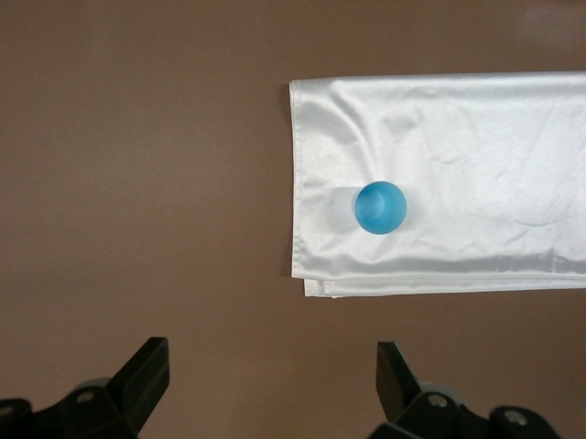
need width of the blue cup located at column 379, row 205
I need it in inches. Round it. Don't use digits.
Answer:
Three inches
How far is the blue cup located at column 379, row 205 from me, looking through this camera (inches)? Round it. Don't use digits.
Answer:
Nineteen inches
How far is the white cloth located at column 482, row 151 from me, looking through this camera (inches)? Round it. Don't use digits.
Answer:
Twenty-three inches
